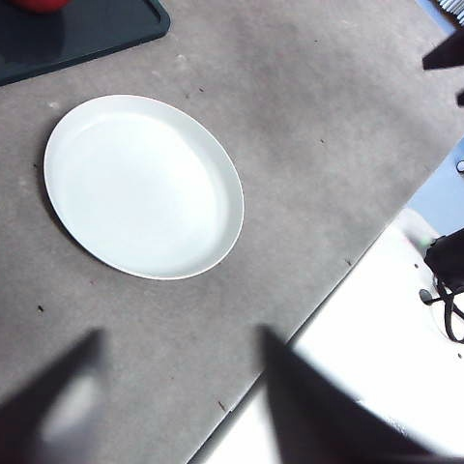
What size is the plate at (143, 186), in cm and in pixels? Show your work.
Physical size ≈ 18.7 cm
Edge pixels: (69, 112), (218, 262)
Size in pixels = √((218 − 69)² + (262 − 112)²) = 211 px
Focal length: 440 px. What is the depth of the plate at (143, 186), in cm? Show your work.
Depth = focal length × physical size ÷ size in pixels = 440 × 18.7 ÷ 211 = 39.0 cm
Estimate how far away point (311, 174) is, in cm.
51.4
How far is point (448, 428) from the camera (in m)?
0.44
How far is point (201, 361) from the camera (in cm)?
35.9
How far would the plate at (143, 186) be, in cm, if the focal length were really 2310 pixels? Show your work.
Depth = focal length × physical size ÷ size in pixels = 2310 × 18.7 ÷ 211 = 204.7 cm
